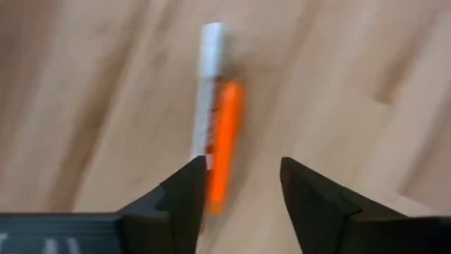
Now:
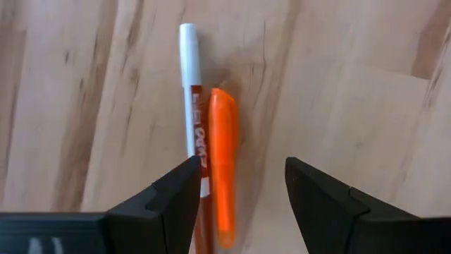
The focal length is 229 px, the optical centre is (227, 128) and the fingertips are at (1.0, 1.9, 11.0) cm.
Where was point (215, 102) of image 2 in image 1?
[229, 93]
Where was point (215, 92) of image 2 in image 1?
[232, 84]
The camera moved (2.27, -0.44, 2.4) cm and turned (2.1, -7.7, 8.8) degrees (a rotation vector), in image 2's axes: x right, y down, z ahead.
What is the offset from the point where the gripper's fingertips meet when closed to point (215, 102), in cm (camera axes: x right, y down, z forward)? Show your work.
In image 1: (229, 93)
Lens distortion: small
Corrected for the turn = (229, 93) rotated by (-2.1, 7.7, -8.8) degrees = (255, 99)
Disparity in x = 255 - 215 = 40 px
Pixels from centre = 255 - 227 = 28 px
Depth = (focal length × move right - pixels from centre × move ahead) / disparity = (229 × 2.27 - 28 × 2.4) / 40 = (519.83 - 67.2) / 40 = 452.63 / 40 = 11.3 cm
Right of the camera = (x - centre x) × depth / focal length = (215 - 227) × 11.3 / 229 = -0.6 cm
Down from the camera = (y - centre y) × depth / focal length = (102 - 128) × 11.3 / 229 = -1.3 cm
From the fingertips = (right, down, depth) - fingertips = (-0.6, -1.3, 11.3) - (1.0, 1.9, 11.0) = (-1.6, -3.2, 0.3) cm
If I closed now, would that point be between the fingertips? no
